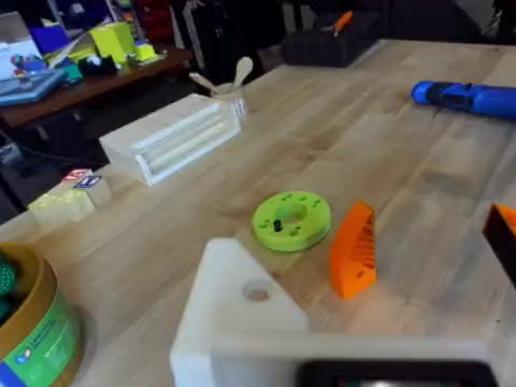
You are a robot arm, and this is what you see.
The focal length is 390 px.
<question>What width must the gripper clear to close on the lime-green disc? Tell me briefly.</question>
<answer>9.0 cm or so.</answer>
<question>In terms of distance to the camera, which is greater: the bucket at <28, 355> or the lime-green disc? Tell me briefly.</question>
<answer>The lime-green disc, I'd say.</answer>
